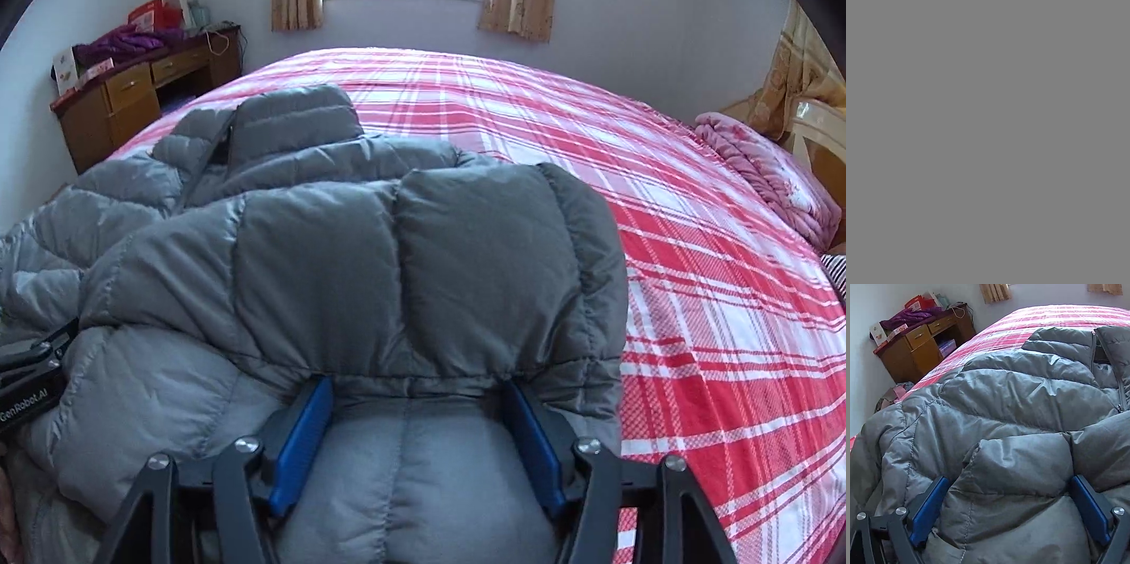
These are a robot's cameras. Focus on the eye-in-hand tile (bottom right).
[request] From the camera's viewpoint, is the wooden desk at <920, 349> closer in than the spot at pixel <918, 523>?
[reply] No.
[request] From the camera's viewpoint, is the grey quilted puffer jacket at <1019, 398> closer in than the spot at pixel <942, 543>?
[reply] No.
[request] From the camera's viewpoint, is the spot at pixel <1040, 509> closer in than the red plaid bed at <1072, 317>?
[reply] Yes.
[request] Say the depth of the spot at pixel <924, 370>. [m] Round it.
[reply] 1.32 metres.
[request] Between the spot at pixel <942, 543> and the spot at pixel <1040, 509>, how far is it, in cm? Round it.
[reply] 6 centimetres.
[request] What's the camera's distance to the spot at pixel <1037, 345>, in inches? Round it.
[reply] 8 inches.
